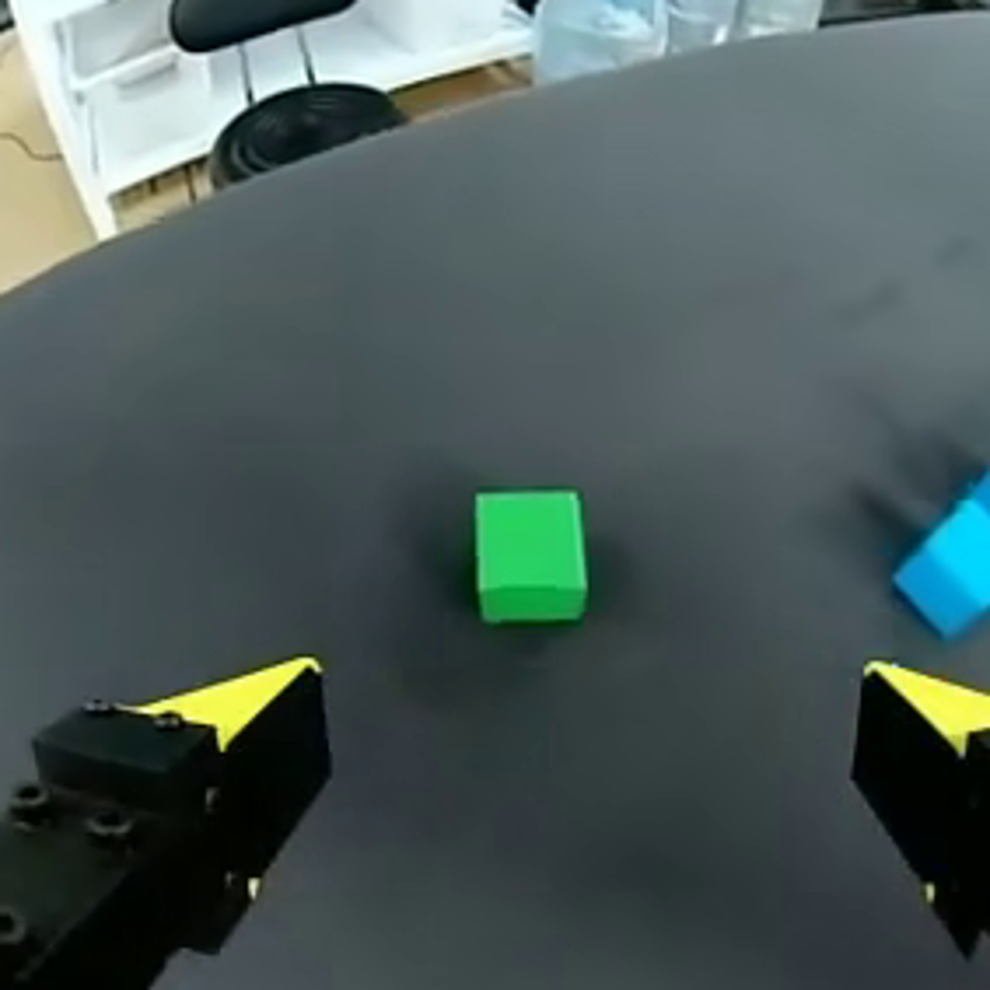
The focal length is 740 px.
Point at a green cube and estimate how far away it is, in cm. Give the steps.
Position in the image: (529, 529)
Opposite edges: (477, 556), (585, 556)
Apparent span = 585 − 477 = 108 px
Actual span ≈ 3.1 cm
Distance = focal length × actual span / apparent span = 740 × 3.1 / 108 = 21.2 cm
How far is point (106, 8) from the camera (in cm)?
117.4
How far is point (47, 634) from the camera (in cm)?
19.2
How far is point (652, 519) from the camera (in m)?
0.25
